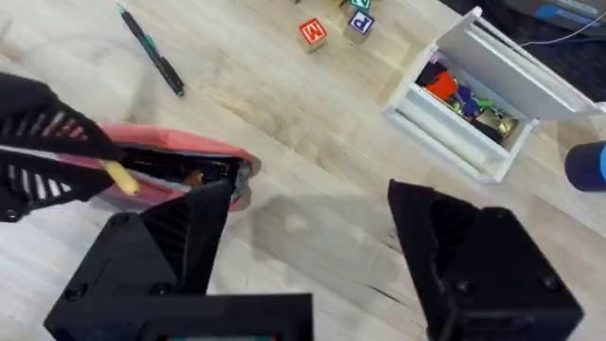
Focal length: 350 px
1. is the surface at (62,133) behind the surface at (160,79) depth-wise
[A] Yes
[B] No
[B] No
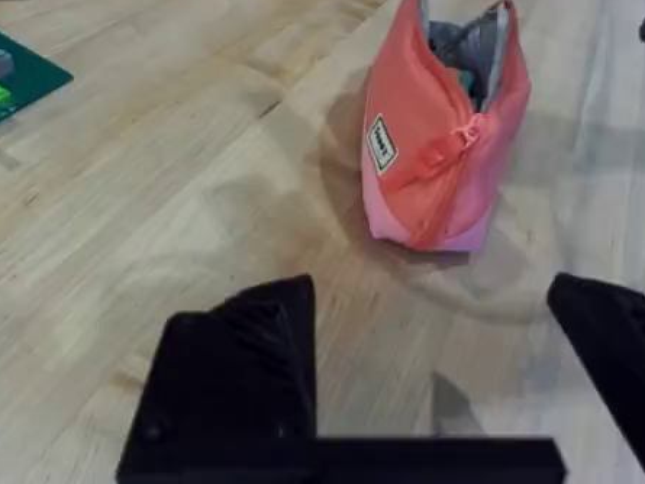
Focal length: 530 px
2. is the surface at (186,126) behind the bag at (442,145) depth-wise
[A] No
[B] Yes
[B] Yes
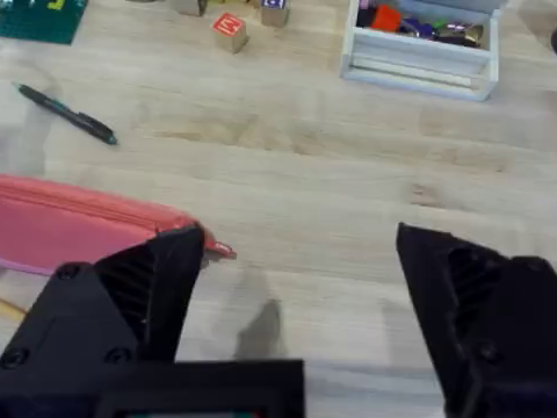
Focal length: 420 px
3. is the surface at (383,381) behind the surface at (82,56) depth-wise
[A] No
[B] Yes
[A] No
